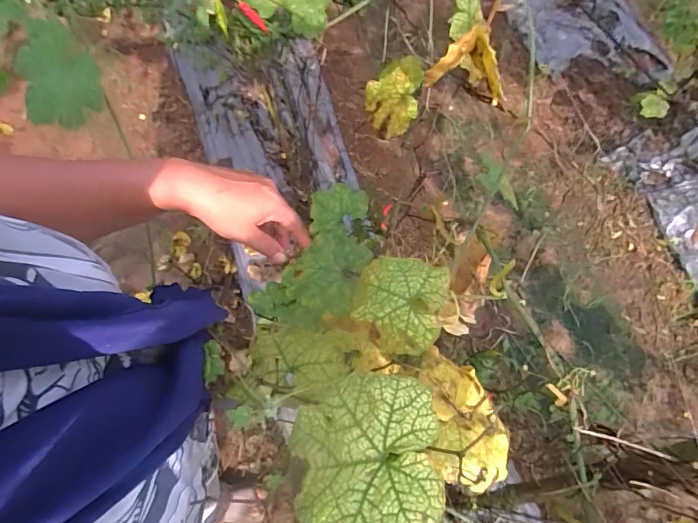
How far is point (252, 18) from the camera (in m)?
0.487
